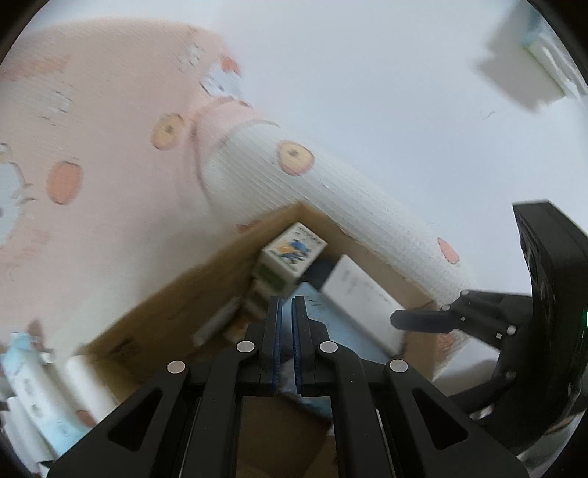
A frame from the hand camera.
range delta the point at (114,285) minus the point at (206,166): -9 centimetres
